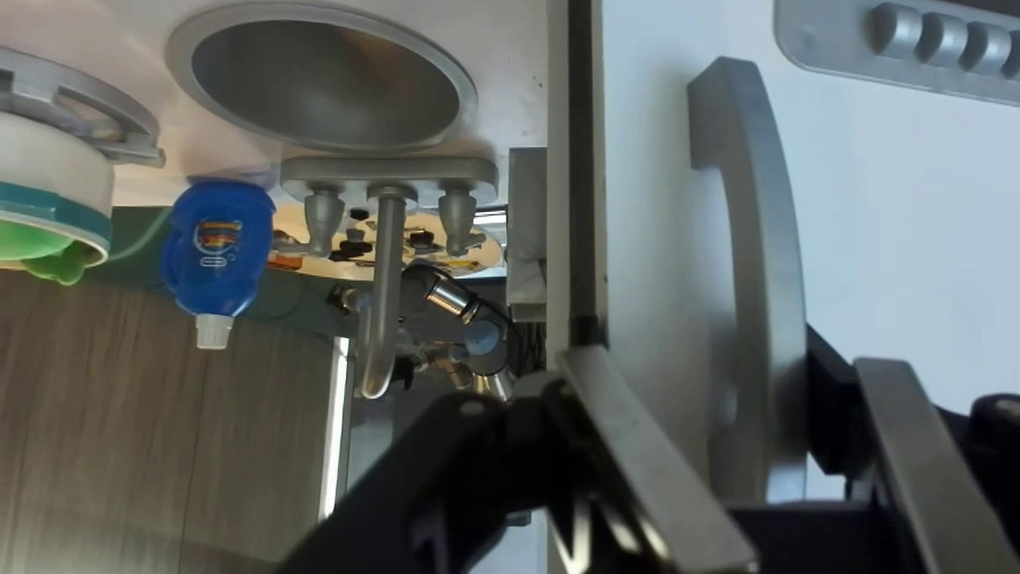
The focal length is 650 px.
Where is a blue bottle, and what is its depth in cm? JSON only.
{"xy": [215, 254], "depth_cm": 48.3}
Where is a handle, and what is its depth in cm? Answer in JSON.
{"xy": [757, 449], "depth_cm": 13.8}
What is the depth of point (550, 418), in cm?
11.6
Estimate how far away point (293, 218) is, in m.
0.566
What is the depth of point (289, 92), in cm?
39.8
